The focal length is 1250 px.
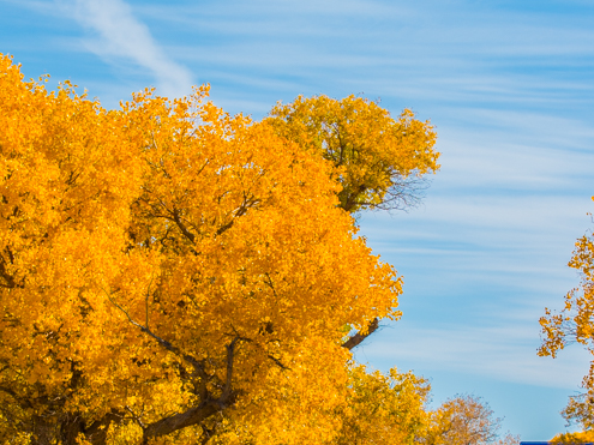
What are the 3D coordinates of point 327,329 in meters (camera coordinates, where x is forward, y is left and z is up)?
(22.60, -0.54, -1.94)

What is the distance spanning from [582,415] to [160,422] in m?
12.0

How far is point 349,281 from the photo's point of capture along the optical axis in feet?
70.2

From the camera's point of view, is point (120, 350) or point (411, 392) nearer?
point (120, 350)

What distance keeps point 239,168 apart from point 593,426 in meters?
11.9

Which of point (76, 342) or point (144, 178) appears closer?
point (76, 342)

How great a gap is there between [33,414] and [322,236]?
24.9ft

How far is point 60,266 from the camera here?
2132cm

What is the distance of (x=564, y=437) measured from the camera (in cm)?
3135

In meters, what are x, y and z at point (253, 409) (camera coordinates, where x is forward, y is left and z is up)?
(22.71, 0.79, -3.44)

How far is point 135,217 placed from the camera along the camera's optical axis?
26.3m

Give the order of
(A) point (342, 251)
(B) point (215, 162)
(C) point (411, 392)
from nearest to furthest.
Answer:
(A) point (342, 251)
(B) point (215, 162)
(C) point (411, 392)

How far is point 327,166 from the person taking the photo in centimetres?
2718

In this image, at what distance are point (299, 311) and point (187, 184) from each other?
5653 mm

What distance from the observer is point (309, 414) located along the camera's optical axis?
2534cm

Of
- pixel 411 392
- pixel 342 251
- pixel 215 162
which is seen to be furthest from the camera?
pixel 411 392

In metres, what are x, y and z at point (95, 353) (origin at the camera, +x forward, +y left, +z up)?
(21.90, 3.58, -2.32)

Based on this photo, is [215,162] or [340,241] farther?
[215,162]

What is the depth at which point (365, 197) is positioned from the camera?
127ft

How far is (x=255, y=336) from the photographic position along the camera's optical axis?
21724mm

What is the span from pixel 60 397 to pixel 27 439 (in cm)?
185

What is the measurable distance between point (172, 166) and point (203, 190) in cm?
91

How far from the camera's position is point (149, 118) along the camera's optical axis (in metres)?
26.6
